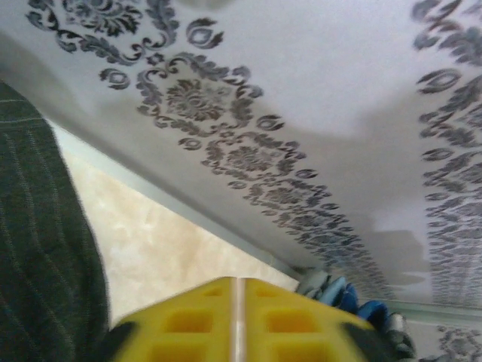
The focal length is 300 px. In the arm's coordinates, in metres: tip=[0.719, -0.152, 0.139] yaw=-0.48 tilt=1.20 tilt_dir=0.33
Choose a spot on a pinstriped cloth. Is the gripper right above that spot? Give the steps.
Pinstriped cloth: pixel (54, 320)
Going straight down, the gripper lands at: (49, 282)
Gap right in the image ≈ 0.006 m
Gap up in the image ≈ -0.017 m
Image right, in the arm's axes = (cos(yaw), sin(yaw)) = (cos(-0.48), sin(-0.48)) = (0.887, -0.462)
Image up, in the arm's axes = (-sin(yaw), cos(yaw)) = (0.462, 0.887)
Move = gap right * image right + gap up * image up = 0.006 * (0.887, -0.462) + (-0.017) * (0.462, 0.887) = (-0.003, -0.018) m
Goal = tip + move = (0.719, -0.152) + (-0.003, -0.018) = (0.716, -0.170) m
Length of the move = sqrt((-0.003)^2 + (-0.018)^2) = 0.018 m
Lined up (within 0.02 m)? 0.018 < 0.02, so yes
